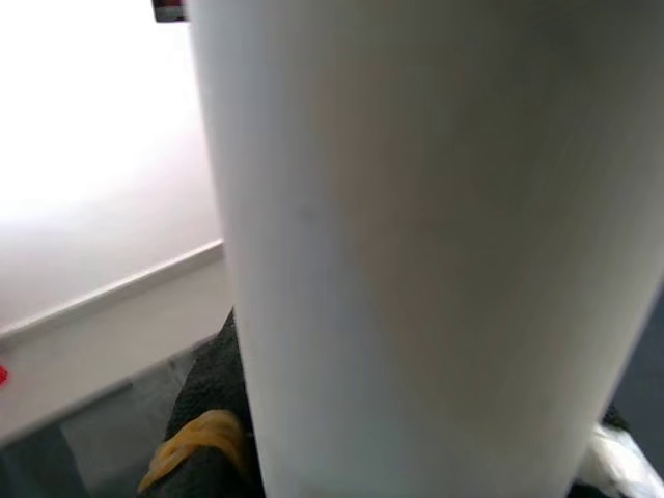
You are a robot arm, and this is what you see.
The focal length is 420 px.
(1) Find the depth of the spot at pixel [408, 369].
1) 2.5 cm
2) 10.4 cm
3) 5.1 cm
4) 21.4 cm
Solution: 3
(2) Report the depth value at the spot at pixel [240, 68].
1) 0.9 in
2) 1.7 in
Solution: 2
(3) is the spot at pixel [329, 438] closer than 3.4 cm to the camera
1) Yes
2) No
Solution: 2
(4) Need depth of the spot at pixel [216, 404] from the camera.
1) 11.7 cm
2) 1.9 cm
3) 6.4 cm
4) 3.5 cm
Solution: 3
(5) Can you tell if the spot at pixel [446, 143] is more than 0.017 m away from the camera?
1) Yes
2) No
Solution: 1
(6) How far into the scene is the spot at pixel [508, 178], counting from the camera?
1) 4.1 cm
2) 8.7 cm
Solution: 1
